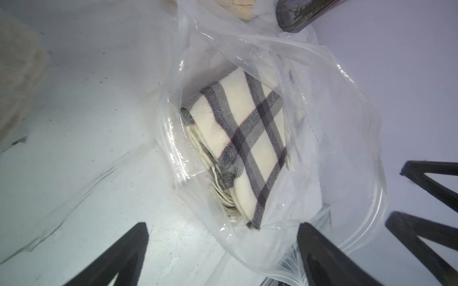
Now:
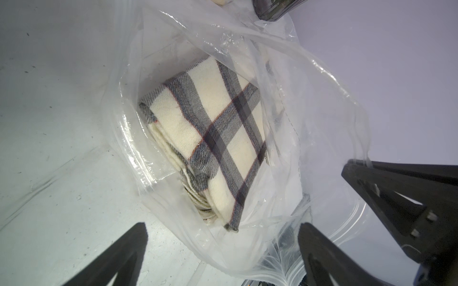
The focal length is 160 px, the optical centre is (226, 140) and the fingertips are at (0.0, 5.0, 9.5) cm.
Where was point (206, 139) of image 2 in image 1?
[234, 141]
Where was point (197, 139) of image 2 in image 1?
[226, 141]
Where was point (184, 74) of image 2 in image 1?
[217, 83]
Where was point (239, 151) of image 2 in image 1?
[261, 154]
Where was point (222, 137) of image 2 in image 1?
[247, 140]
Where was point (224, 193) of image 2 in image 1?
[247, 192]
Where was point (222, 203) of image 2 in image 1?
[245, 201]
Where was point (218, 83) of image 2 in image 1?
[244, 91]
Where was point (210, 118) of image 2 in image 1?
[237, 123]
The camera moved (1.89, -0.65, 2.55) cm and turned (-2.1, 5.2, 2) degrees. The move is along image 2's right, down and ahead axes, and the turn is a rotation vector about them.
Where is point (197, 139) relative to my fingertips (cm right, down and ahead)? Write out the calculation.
Same point in image 1: (226, 141)
Lens distortion: small
Corrected for the turn = (226, 141) rotated by (2.1, -5.2, -2) degrees = (211, 135)
Shift in x = 211 - 197 = 14 px
Pixels from centre = 211 - 226 = -15 px
Depth = (focal length * move right - pixels from centre * move ahead) / shift = (160 * 1.89 - (-15) * 2.55) / 14 = (302.4 - (-38.25)) / 14 = 340.65 / 14 = 24.3 cm
Right of the camera = (x - centre x) * depth / focal length = (197 - 226) * 24.3 / 160 = -4.4 cm
Down from the camera = (y - centre y) * depth / focal length = (139 - 140) * 24.3 / 160 = -0.2 cm
From the fingertips = (right, down, depth) - fingertips = (-4.4, -0.2, 24.3) - (0.0, 5.0, 9.5) = (-4.4, -5.2, 14.8) cm
Would closing now pinch that exact spot? no
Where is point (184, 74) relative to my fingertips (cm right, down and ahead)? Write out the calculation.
Same point in image 1: (217, 83)
Lens distortion: small
Corrected for the turn = (217, 83) rotated by (2.1, -5.2, -2) degrees = (200, 76)
Shift in x = 200 - 184 = 16 px
Pixels from centre = 200 - 226 = -26 px
Depth = (focal length * move right - pixels from centre * move ahead) / shift = (160 * 1.89 - (-26) * 2.55) / 16 = (302.4 - (-66.3)) / 16 = 368.7 / 16 = 23.0 cm
Right of the camera ~ -6.0 cm
Down from the camera ~ -8.9 cm
From the fingertips = (right, down, depth) - fingertips = (-6.0, -8.9, 23.0) - (0.0, 5.0, 9.5) = (-6.0, -13.9, 13.5) cm
Would closing now pinch that exact spot? no
